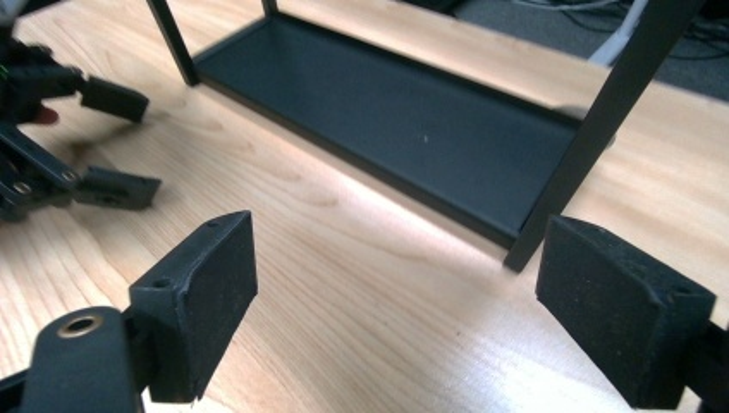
Operator: How far back from the lens is the spot at pixel (404, 19)? [inches]
Robot: I'd say 11.9 inches.
Operator: For this image, determine the depth of the spot at pixel (453, 363). [inches]
Robot: 5.8 inches or so.
Operator: Out of the spot at pixel (434, 40) and the spot at pixel (521, 381), which one is the farther away?
Robot: That would be the spot at pixel (434, 40).
